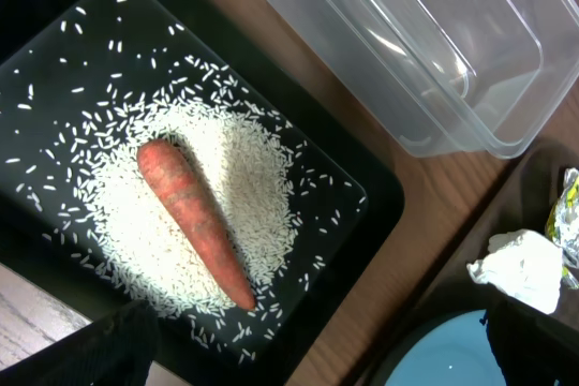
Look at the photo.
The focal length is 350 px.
Query: Forward gap along the tool axis between gripper tips and the black tray at x=9, y=225 in inches?
Result: In the pointing direction, the distance still to close between the jaws and the black tray at x=9, y=225 is 4.2 in.
Query: Gripper needs to go left or right to reach the black tray at x=9, y=225?
Result: To reach the black tray at x=9, y=225, the hand has to go left.
